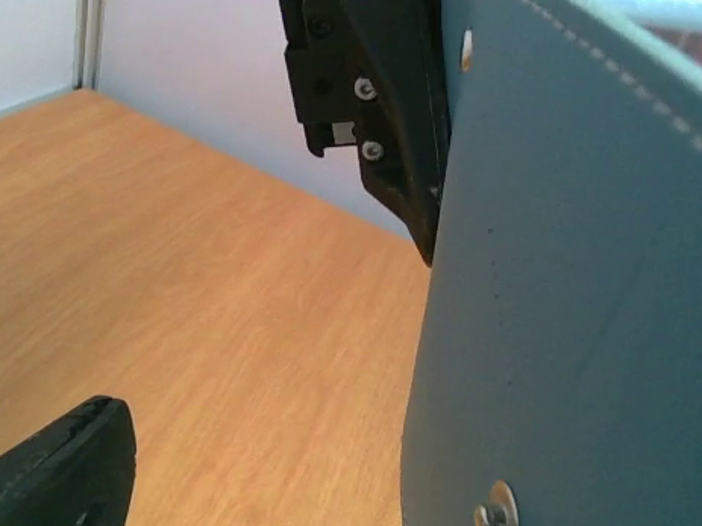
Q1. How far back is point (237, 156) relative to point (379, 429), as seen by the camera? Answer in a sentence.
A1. My estimate is 33.1 centimetres.

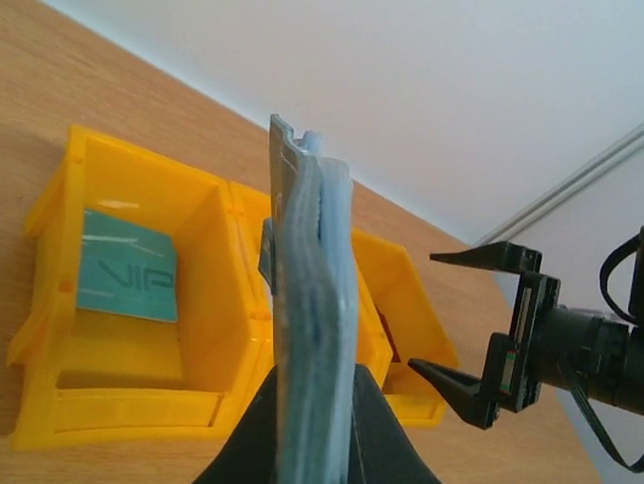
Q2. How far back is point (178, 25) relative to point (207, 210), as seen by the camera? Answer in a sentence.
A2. My estimate is 19.5 centimetres.

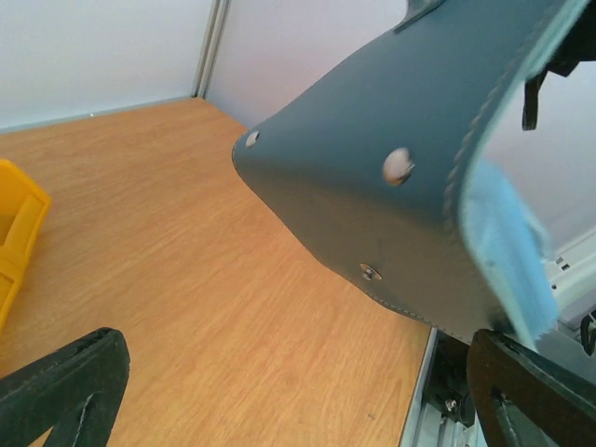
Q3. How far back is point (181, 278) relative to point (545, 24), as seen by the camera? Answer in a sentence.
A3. My estimate is 40.6 centimetres.

